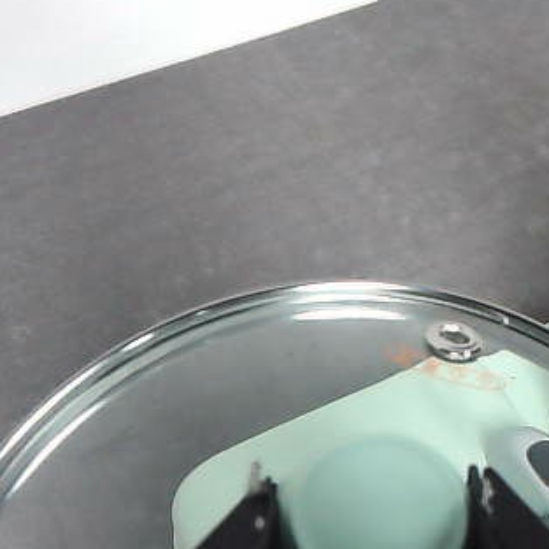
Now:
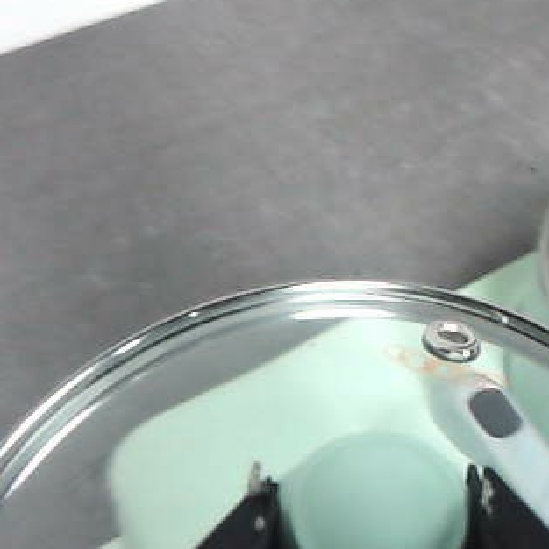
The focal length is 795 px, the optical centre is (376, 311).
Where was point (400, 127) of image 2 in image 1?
[451, 176]
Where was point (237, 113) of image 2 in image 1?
[293, 159]
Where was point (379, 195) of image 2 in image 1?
[430, 242]
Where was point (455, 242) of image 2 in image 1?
[503, 290]
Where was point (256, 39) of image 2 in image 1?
[312, 88]
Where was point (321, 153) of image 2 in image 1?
[374, 200]
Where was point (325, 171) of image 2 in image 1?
[377, 217]
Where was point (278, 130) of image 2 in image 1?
[332, 176]
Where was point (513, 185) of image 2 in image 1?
out of view
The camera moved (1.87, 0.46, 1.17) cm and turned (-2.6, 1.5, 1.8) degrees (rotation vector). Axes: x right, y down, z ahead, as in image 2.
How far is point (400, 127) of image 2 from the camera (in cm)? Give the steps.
Match in image 1: (451, 176)
Lens distortion: small
Without the rotation = (451, 176) rotated by (2.6, -1.5, -1.8) degrees = (426, 137)
Disparity in x = 426 - 400 = 26 px
Pixels from centre = 426 - 376 = 50 px
Depth = (focal length * move right - pixels from centre * move ahead) / disparity = (795 * 1.87 - 50 * 1.17) / 26 = (1486.65 - 58.5) / 26 = 1428.15 / 26 = 54.9 cm
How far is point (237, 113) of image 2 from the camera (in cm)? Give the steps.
Match in image 1: (293, 159)
Lens distortion: small
Without the rotation = (293, 159) rotated by (2.6, -1.5, -1.8) degrees = (266, 124)
Disparity in x = 266 - 237 = 29 px
Pixels from centre = 266 - 376 = -110 px
Depth = (focal length * move right - pixels from centre * move ahead) / disparity = (795 * 1.87 - (-110) * 1.17) / 29 = (1486.65 - (-128.7)) / 29 = 1615.35 / 29 = 55.7 cm
